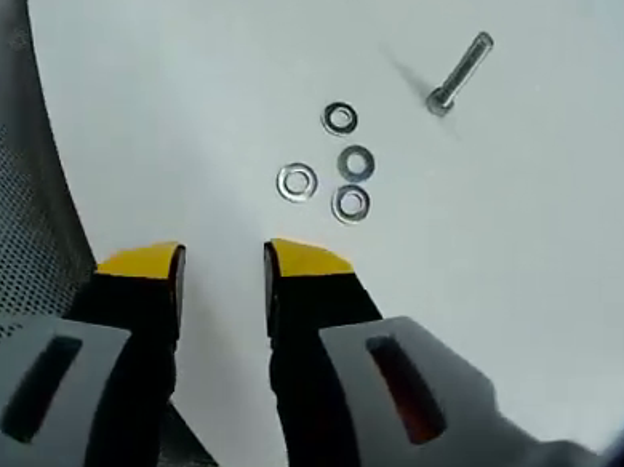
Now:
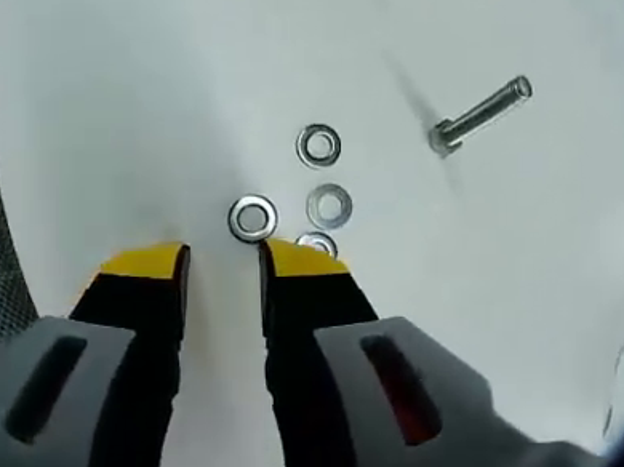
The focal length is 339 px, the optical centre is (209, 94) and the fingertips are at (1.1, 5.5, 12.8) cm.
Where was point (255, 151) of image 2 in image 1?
[283, 135]
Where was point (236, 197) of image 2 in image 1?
[278, 169]
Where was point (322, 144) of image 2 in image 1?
[341, 117]
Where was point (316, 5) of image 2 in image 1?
[319, 17]
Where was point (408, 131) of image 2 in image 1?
[408, 102]
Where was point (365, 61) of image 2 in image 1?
[364, 53]
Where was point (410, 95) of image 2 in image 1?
[406, 76]
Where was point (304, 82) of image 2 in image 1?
[319, 74]
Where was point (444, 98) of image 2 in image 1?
[433, 72]
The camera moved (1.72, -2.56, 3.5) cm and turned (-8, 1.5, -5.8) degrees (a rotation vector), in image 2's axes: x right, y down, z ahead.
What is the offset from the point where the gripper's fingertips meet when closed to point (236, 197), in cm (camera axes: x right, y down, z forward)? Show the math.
Match in image 1: (278, 169)
Lens distortion: small
Corrected for the turn = (278, 169) rotated by (8, -1.5, 5.8) degrees = (262, 126)
Parallax in y = 126 − 197 = -71 px
Pixels from centre = 126 − 94 = 32 px
Depth = (focal length × move down − pixels from centre × move ahead) ÷ parallax = (339 × (-2.56) − 32 × 3.5) ÷ (-71) = (-867.84 − 112) ÷ (-71) = -979.84 ÷ (-71) = 13.8 cm
Right of the camera = (x − centre x) × depth ÷ focal length = (236 − 209) × 13.8 ÷ 339 = 1.1 cm
Down from the camera = (y − centre y) × depth ÷ focal length = (197 − 94) × 13.8 ÷ 339 = 4.2 cm
From the fingertips = (right, down, depth) − fingertips = (1.1, 4.2, 13.8) − (1.1, 5.5, 12.8) = (0.0, -1.3, 1.0) cm
Is that point where the fingertips would close? maybe
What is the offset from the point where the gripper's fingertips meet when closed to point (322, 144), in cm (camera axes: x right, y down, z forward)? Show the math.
Match in image 1: (341, 117)
Lens distortion: small
Corrected for the turn = (341, 117) rotated by (8, -1.5, 5.8) degrees = (330, 82)
Parallax in y = 82 − 144 = -62 px
Pixels from centre = 82 − 94 = -12 px
Depth = (focal length × move down − pixels from centre × move ahead) ÷ parallax = (339 × (-2.56) − (-12) × 3.5) ÷ (-62) = (-867.84 − (-42)) ÷ (-62) = -825.84 ÷ (-62) = 13.3 cm
Right of the camera ≈ 4.6 cm
Down from the camera ≈ 2.1 cm
From the fingertips = (right, down, depth) − fingertips = (4.6, 2.1, 13.3) − (1.1, 5.5, 12.8) = (3.5, -3.4, 0.5) cm
Is that point where the fingertips would close? no
